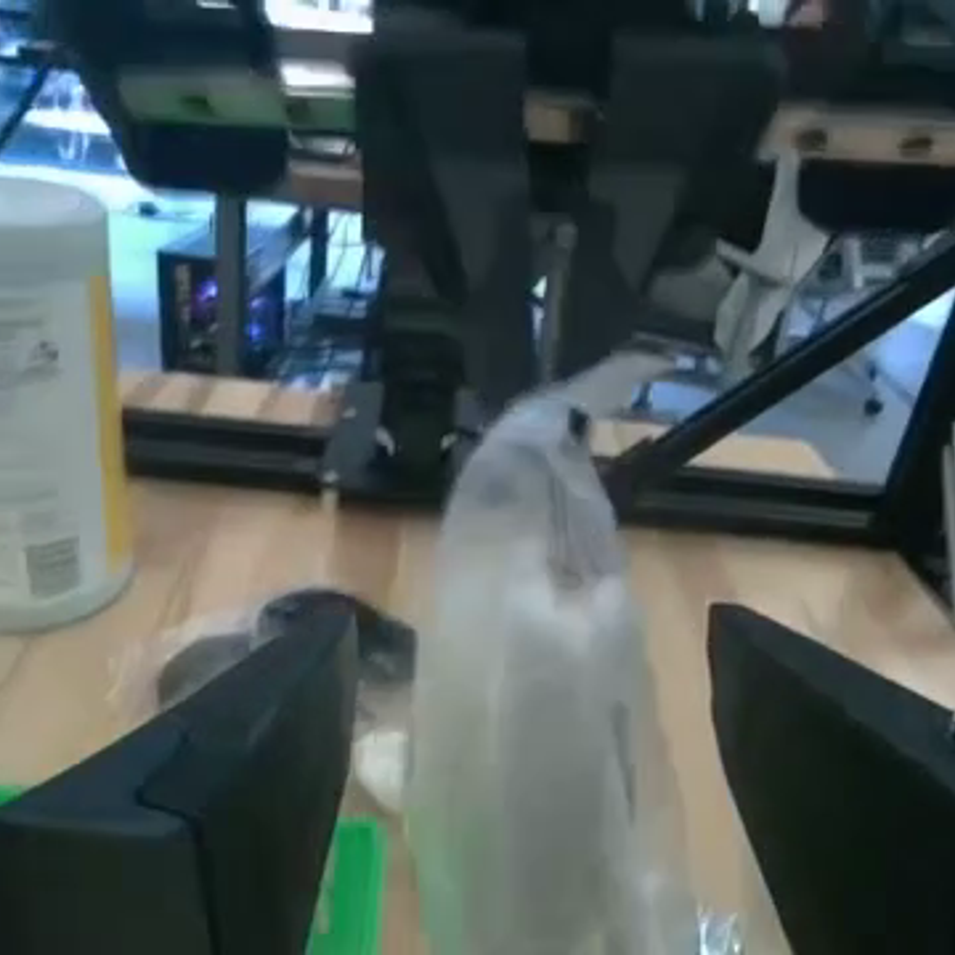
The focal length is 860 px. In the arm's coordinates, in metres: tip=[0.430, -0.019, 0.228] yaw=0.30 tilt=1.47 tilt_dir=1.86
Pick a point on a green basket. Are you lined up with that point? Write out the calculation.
Green basket: pixel (351, 887)
Where the gripper would land if lowered straight down: below the image
Offset right in the image: about -0.031 m
Offset up in the image: about 0.116 m
Image right, in the arm's axes = (cos(yaw), sin(yaw)) = (cos(0.30), sin(0.30)) = (0.955, 0.296)
Image up, in the arm's axes = (-sin(yaw), cos(yaw)) = (-0.296, 0.955)
Move = offset right * image right + offset up * image up = -0.031 * (0.955, 0.296) + 0.116 * (-0.296, 0.955) = (-0.064, 0.102) m
Goal = tip + move = (0.430, -0.019) + (-0.064, 0.102) = (0.366, 0.083) m
Distance to move = sqrt((-0.064)^2 + 0.102^2) = 0.120 m
Lined up (within 0.02 m)? 0.120 >= 0.02, so no
